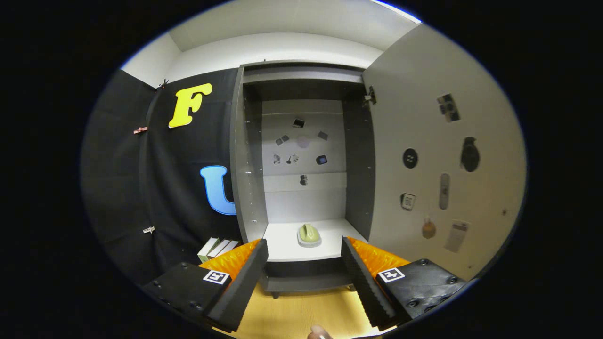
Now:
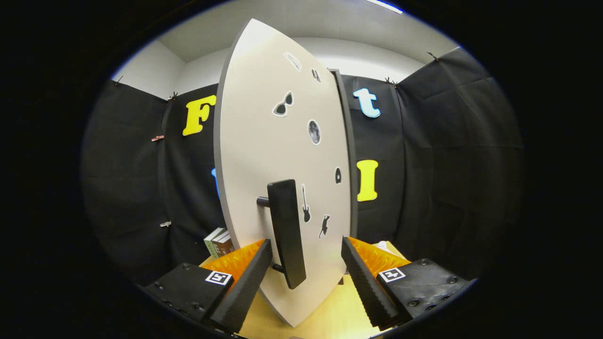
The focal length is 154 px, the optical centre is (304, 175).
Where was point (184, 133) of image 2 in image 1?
[171, 124]
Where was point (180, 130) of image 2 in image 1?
[166, 121]
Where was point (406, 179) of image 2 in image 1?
hidden
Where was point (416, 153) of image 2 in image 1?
hidden
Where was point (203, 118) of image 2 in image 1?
[194, 109]
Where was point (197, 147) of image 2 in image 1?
[182, 142]
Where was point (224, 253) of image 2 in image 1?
hidden
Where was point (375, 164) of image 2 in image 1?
hidden
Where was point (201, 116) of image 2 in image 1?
[192, 106]
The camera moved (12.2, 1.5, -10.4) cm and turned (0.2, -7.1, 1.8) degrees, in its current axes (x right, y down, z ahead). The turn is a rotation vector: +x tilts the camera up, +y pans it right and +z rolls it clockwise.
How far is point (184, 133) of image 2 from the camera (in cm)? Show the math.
In image 1: (171, 124)
Lens distortion: too large to triangulate
Estimated depth: about 84.8 cm
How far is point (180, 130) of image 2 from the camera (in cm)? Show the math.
In image 1: (166, 121)
Lens distortion: too large to triangulate
Estimated depth: about 83.8 cm
